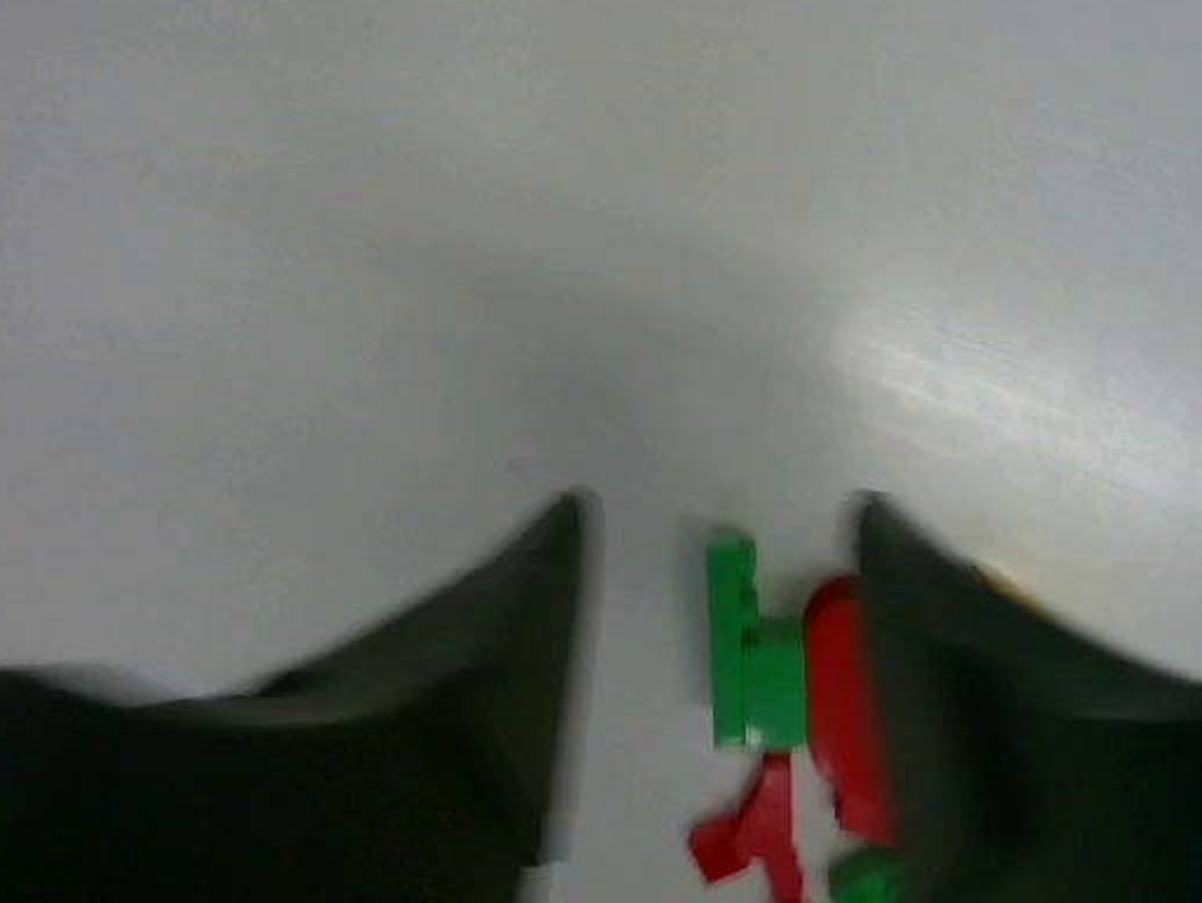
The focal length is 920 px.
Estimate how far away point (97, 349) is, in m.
0.318
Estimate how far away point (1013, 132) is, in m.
0.297
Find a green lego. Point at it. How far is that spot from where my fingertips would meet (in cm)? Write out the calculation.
Where the fingertips would meet: at (717, 511), depth ≈ 14.9 cm
Green lego: at (756, 653), depth ≈ 27.8 cm
Ahead = object depth − fingertip depth = 27.8 − 14.9 = 12.9 cm
Right of the fingertips ≈ 1.0 cm
Down from the fingertips ≈ 6.4 cm
Total distance = √(ahead² + right² + down²) = √(12.9² + 1.0² + 6.4²) = 14.4 cm
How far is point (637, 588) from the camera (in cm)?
30.9
